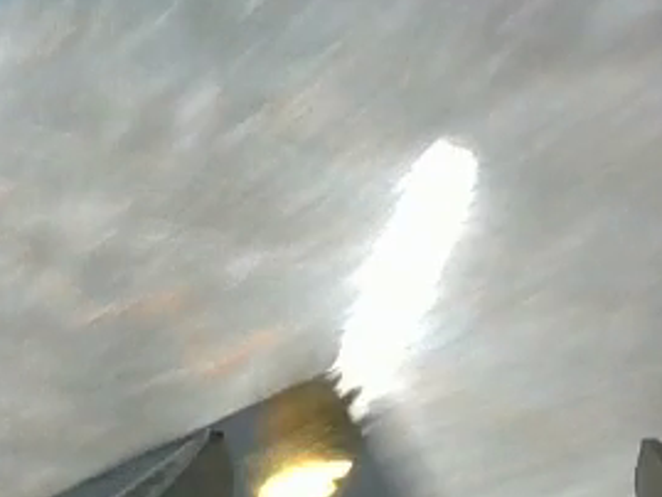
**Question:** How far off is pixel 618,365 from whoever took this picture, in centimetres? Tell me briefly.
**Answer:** I'd say 26 cm.

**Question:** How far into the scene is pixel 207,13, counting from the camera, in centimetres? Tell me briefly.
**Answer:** Approximately 30 cm.

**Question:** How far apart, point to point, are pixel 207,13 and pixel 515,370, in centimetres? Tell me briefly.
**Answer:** I get 14 cm.

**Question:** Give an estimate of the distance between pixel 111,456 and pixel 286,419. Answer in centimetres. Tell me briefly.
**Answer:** Around 7 cm, point to point.

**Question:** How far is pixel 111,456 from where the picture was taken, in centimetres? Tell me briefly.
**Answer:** The camera is 33 cm from pixel 111,456.

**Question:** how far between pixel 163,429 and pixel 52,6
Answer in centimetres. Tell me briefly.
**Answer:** Best guess: 14 cm.

